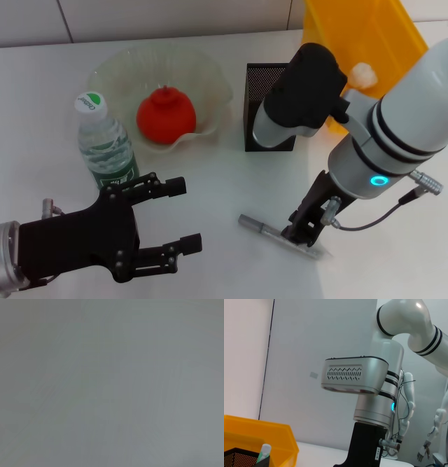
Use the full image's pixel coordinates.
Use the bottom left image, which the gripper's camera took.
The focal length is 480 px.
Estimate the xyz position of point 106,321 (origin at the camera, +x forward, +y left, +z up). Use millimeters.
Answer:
(271, 3, 34)

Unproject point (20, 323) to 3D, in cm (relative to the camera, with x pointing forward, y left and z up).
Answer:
(27.2, 5.1, 3.4)

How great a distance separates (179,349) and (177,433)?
47 mm

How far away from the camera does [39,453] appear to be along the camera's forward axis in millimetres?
244

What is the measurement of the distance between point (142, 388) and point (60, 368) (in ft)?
0.15

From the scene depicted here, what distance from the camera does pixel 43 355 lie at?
26.4 centimetres

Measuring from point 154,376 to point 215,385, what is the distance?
32 millimetres

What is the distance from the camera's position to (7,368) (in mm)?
262

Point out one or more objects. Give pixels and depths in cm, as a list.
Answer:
- table (26, 420): 25.0 cm

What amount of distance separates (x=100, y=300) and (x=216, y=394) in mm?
83

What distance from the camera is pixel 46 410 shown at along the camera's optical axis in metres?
0.25

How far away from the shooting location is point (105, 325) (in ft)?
0.89

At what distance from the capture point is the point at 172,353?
0.26 meters

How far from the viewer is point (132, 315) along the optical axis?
0.890 ft

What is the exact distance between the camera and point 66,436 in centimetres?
24.6
